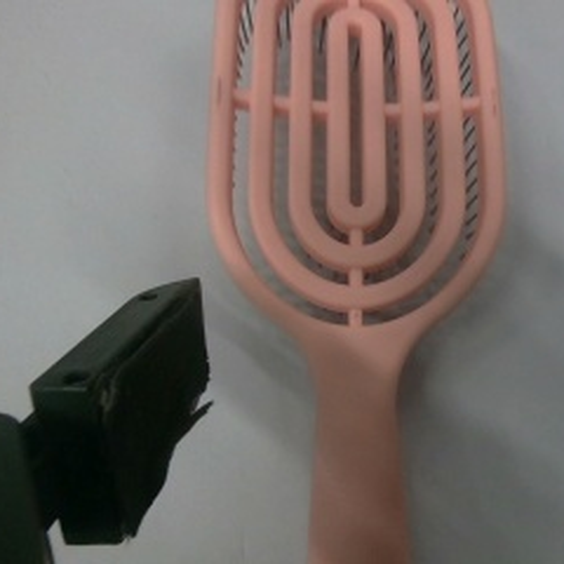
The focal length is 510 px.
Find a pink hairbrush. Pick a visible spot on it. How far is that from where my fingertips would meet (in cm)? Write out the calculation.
Where the fingertips would meet: at (393, 321), depth ≈ 11.2 cm
Pink hairbrush: at (356, 135), depth ≈ 13.0 cm
Ahead = object depth - fingertip depth = 13.0 - 11.2 = 1.8 cm
Right of the fingertips ≈ -0.8 cm
Down from the fingertips ≈ -4.6 cm
Total distance = sqrt(ahead^2 + right^2 + down^2) = sqrt(1.8^2 + (-0.8)^2 + (-4.6)^2) = 5.0 cm
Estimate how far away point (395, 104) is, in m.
0.13
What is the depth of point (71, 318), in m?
0.15
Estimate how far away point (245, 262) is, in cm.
12.0
